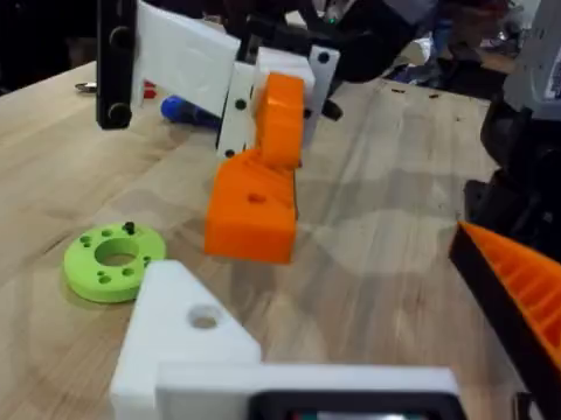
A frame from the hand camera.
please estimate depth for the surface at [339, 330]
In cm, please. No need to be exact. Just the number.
36
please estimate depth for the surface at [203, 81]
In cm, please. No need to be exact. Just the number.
32
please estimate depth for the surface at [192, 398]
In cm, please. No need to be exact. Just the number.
10
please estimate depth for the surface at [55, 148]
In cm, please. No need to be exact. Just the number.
54
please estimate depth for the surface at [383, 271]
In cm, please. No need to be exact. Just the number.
43
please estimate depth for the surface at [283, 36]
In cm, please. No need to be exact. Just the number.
28
